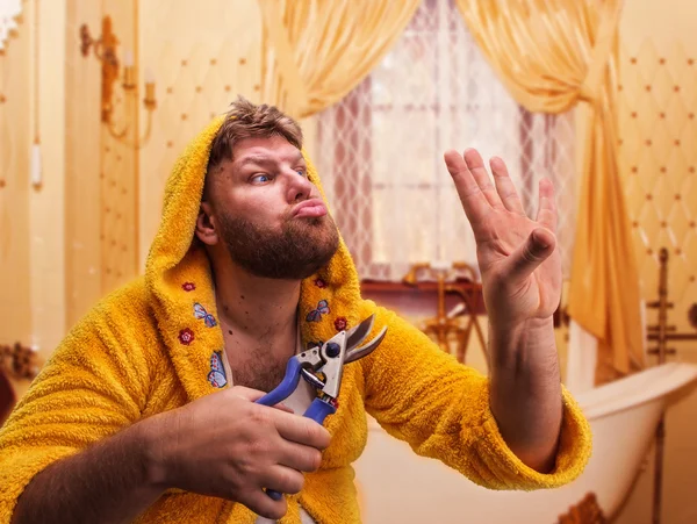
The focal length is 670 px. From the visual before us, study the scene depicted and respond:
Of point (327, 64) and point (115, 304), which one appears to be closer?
point (115, 304)

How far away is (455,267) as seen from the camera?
2959 millimetres

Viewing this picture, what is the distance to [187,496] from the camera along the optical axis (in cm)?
91

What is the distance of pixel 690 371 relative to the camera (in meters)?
2.50

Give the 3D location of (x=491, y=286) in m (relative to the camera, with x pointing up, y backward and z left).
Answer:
(-0.03, -0.83, -0.18)

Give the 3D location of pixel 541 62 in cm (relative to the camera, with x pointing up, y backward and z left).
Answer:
(86, -288, -83)

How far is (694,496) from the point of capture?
2752mm

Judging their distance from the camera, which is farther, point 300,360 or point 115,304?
point 115,304

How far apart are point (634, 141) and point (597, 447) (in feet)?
4.68

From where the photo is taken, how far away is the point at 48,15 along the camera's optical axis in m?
2.44

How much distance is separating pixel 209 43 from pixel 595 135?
5.81 ft

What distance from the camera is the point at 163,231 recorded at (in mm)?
989

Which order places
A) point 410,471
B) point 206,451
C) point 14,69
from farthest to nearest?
point 14,69
point 410,471
point 206,451

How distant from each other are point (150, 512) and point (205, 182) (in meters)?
0.48

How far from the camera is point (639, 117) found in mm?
2871

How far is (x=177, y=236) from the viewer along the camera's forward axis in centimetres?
99

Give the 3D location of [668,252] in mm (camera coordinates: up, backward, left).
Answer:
(39, -2824, -1349)

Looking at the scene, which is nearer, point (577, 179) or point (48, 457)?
point (48, 457)

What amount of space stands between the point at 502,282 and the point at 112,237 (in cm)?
245

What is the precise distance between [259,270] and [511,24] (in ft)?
7.85

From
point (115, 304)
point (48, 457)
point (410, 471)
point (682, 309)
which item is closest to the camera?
point (48, 457)

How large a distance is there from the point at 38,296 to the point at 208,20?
150cm

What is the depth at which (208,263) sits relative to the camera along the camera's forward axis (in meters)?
1.06
